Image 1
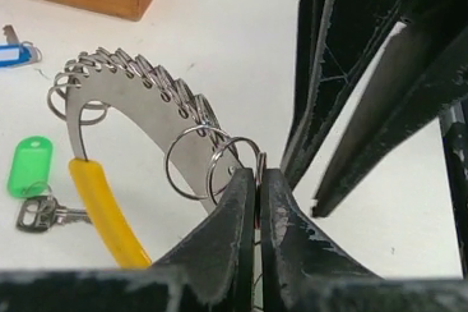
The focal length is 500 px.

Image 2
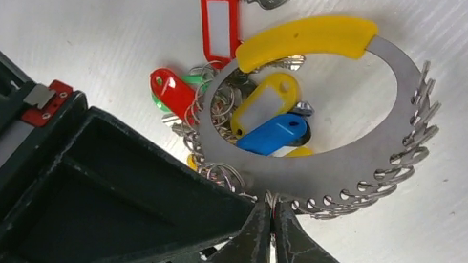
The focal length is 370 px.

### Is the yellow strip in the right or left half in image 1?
left

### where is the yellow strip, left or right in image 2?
right

